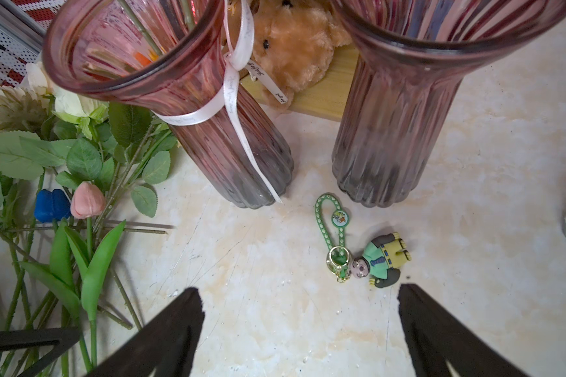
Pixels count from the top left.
1. Q: in the gripper's frame, how should the end effector translate to align with the teddy bear? (Unit: mm) Format: JSON Count right and down as positive.
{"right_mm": -1, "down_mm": -116}
2. gripper has to go right for the tulip at 87,200? Format: JSON
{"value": false}
3. fingertips—the pinkish vase at 417,65 distance? (Unit: mm) Format: JSON
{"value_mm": 105}
4. Please estimate how far the teddy bear lies ahead of the gripper tips along its pointing axis. (Unit: mm) Format: JSON
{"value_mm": 227}
5. How much does the wrist need to advance for the fingertips to be even with the tulip at 87,200? (Unit: mm) Format: JSON
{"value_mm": 182}
